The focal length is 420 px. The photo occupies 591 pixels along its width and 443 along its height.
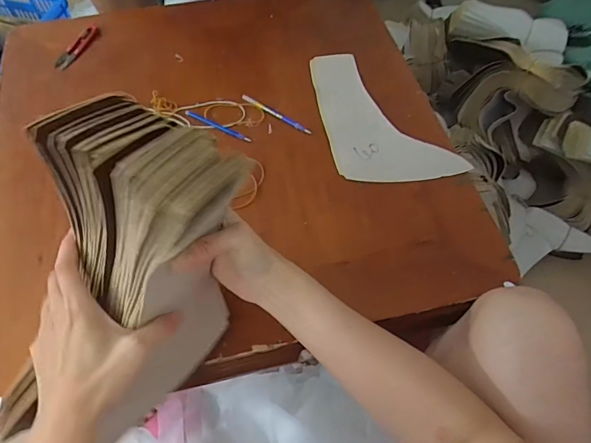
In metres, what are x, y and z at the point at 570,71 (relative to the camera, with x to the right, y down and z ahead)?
(0.548, -0.300, 0.836)

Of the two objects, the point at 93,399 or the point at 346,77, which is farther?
the point at 346,77

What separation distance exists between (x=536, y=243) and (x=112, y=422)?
0.896 metres

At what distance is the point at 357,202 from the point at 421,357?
8.87 inches

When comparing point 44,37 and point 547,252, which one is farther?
point 547,252

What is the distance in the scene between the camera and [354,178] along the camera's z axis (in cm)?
55.0

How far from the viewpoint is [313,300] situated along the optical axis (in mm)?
355

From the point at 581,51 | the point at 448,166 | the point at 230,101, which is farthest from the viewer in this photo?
the point at 581,51

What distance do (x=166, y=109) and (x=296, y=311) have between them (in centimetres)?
40.1

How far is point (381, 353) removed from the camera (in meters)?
0.352

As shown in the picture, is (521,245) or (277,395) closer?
(277,395)

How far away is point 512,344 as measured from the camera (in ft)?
1.209

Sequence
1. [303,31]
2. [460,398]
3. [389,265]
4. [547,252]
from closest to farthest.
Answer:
[460,398]
[389,265]
[303,31]
[547,252]

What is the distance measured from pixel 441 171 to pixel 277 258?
0.975 feet

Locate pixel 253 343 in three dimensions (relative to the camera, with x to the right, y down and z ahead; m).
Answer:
(-0.044, 0.128, 0.442)

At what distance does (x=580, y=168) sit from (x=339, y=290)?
28.08 inches

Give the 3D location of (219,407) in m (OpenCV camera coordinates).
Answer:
(-0.123, 0.302, 0.683)

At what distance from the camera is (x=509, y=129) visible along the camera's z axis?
949 mm

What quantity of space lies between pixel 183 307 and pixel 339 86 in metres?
0.406

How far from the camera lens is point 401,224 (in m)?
0.516

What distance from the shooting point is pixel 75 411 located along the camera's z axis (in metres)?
0.290

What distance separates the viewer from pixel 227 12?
73.5cm

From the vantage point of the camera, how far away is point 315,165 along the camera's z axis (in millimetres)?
563
